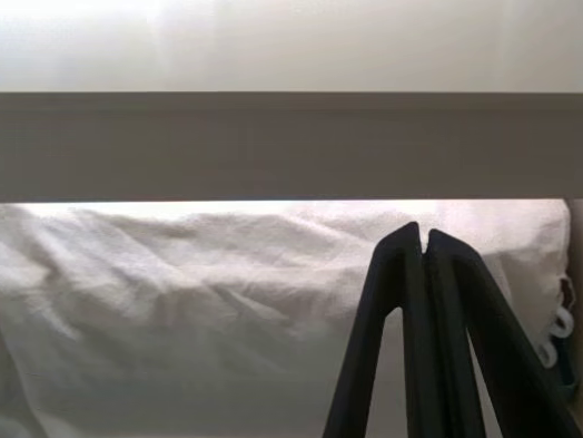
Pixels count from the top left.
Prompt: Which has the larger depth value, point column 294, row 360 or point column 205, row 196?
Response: point column 294, row 360

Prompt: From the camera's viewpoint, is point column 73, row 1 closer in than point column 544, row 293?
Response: yes

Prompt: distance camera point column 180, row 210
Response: 35.9 inches

